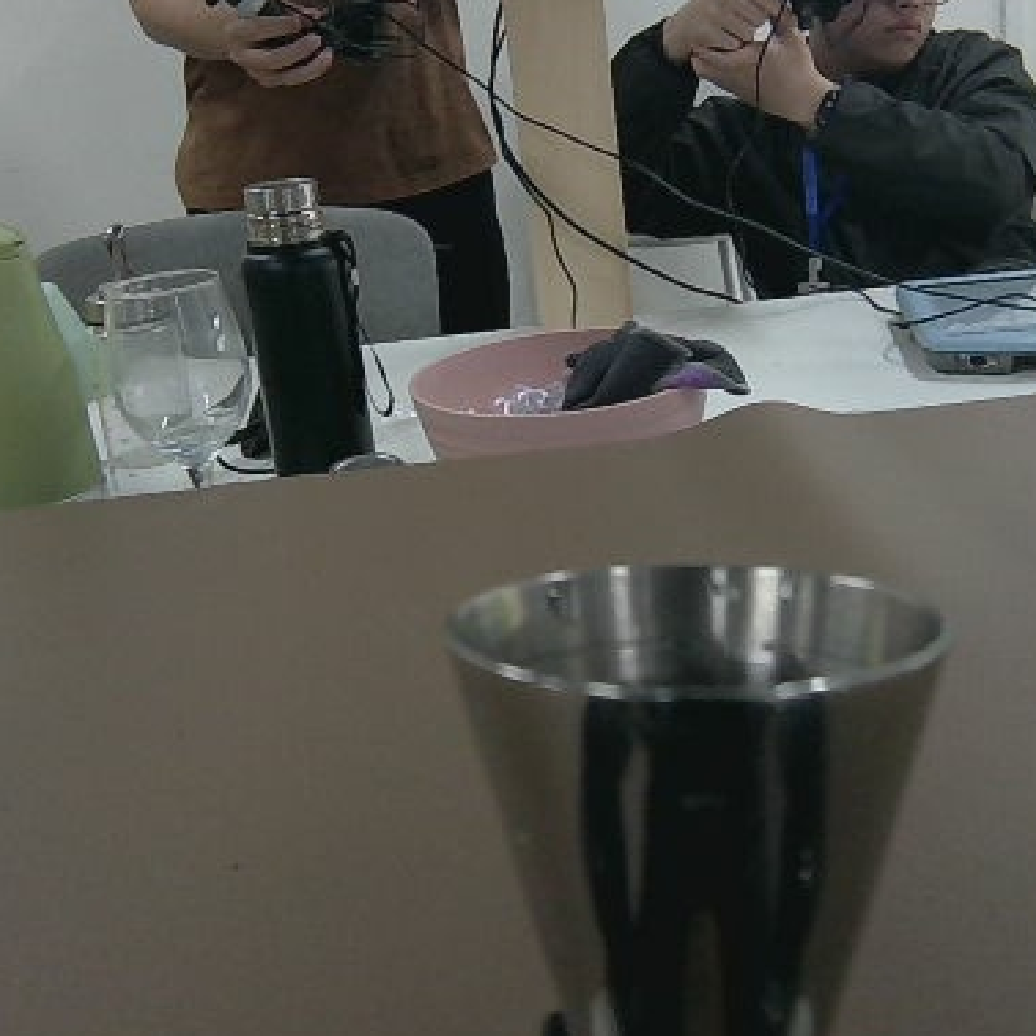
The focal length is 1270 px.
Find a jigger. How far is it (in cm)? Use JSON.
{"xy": [694, 735], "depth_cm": 13.9}
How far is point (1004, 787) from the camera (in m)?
0.357
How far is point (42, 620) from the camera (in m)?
0.518
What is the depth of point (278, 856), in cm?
35.7
